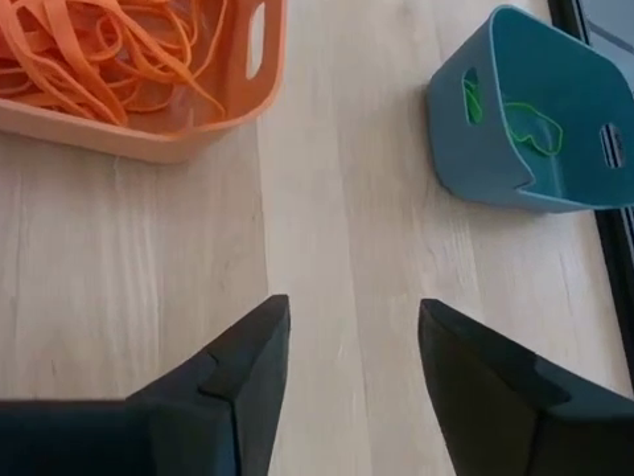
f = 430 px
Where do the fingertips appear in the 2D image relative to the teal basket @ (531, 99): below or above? The fingertips appear below the teal basket @ (531, 99) in the 2D image.
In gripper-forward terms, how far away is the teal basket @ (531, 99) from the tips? 24.1 centimeters or so.
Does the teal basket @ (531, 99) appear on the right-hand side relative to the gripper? Yes
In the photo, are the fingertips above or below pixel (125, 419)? In the photo, the fingertips are above pixel (125, 419).
